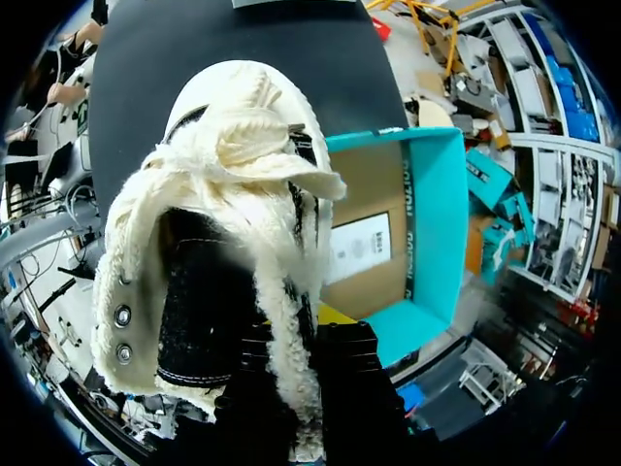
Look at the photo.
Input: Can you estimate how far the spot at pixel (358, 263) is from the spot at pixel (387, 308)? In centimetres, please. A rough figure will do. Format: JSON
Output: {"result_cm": 17}
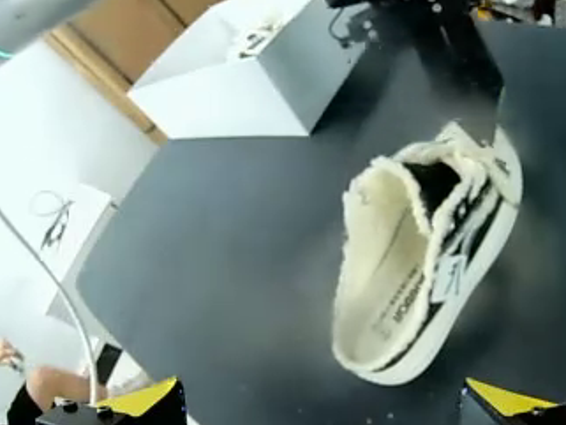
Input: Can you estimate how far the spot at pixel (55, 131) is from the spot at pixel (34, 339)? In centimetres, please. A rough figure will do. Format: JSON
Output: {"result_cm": 88}
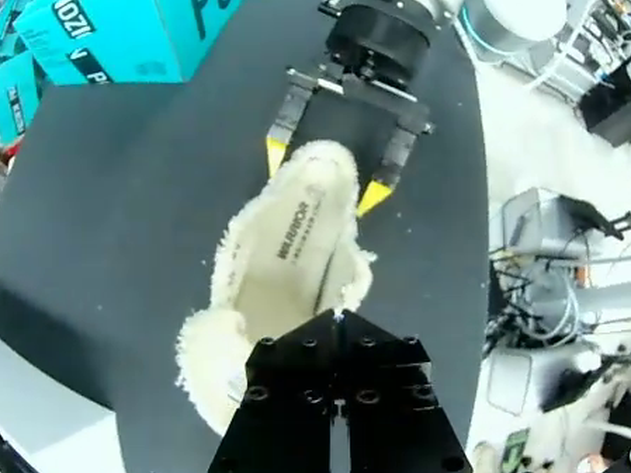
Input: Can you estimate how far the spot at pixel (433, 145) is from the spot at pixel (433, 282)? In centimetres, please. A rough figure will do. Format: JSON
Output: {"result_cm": 16}
